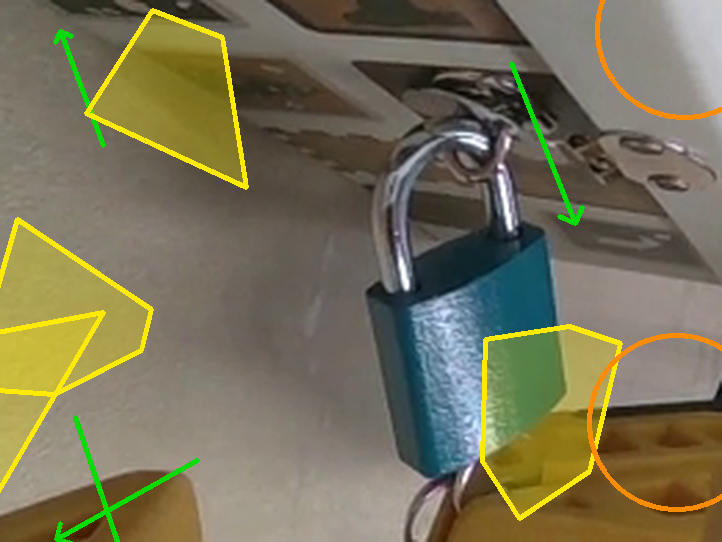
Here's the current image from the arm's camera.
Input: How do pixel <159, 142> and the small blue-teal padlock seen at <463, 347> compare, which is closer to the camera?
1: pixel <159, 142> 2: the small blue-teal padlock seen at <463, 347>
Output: 2
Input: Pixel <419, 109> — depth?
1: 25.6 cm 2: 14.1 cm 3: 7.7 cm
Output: 2
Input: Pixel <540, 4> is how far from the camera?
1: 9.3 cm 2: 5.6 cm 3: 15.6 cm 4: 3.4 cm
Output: 1
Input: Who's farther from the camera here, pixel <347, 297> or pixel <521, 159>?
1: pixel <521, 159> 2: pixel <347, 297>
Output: 2
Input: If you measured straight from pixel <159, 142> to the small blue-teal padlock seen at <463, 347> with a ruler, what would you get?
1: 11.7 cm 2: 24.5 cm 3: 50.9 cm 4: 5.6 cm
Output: 4
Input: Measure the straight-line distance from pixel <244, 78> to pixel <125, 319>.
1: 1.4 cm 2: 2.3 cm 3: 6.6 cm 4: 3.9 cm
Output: 4
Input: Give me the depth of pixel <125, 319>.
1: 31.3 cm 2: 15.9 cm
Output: 2
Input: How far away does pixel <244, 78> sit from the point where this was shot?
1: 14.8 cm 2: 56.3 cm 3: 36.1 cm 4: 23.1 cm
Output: 1
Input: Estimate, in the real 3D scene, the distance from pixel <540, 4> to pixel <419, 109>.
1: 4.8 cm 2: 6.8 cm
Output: 1
